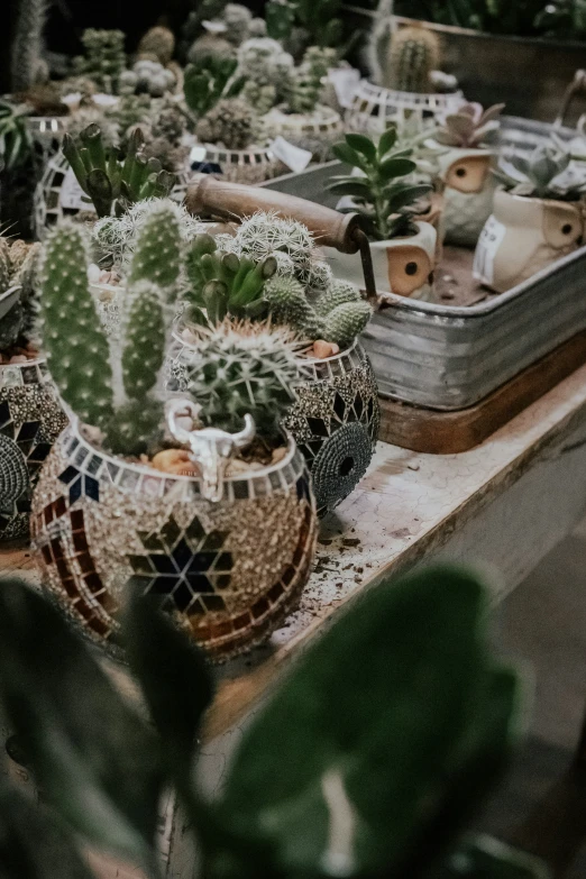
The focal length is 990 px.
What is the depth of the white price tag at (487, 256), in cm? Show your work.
Edges: (495, 217), (479, 283)
Real size ≈ 9.7 cm
Size in pixels = √((495 - 479)² + (283 - 217)²) = 68 px
Depth = focal length × real size / size in pixels = 990 × 9.7 / 68 = 141.2 cm
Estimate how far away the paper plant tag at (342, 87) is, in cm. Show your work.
Edges: (344, 65), (344, 109)
Real size ≈ 9.1 cm
Size in pixels = 109 - 65 = 44 px
Depth = focal length × real size / size in pixels = 990 × 9.1 / 44 = 204.8 cm
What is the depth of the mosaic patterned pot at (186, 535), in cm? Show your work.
Edges: (30, 538), (317, 538)
Real size ≈ 19.1 cm
Size in pixels = 317 - 30 = 287 px
Depth = focal length × real size / size in pixels = 990 × 19.1 / 287 = 65.9 cm
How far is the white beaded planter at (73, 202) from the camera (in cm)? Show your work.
Edges: (32, 214), (187, 170)
Real size ≈ 21.4 cm
Size in pixels = √((187 - 32)² + (214 - 170)²) = 161 px
Depth = focal length × real size / size in pixels = 990 × 21.4 / 161 = 131.6 cm
